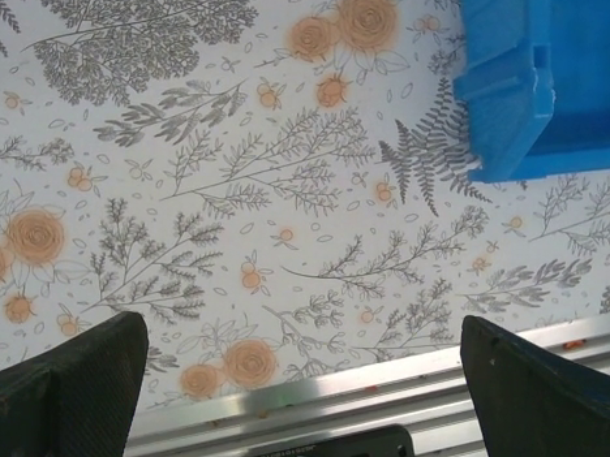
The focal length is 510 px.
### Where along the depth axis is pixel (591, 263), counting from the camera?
40.8 centimetres

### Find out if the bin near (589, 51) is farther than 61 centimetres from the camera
No

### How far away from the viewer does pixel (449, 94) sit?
38.1 centimetres

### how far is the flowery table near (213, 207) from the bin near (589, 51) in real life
30.1 centimetres

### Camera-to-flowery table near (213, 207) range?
37.3 centimetres

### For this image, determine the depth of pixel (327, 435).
40.1 centimetres

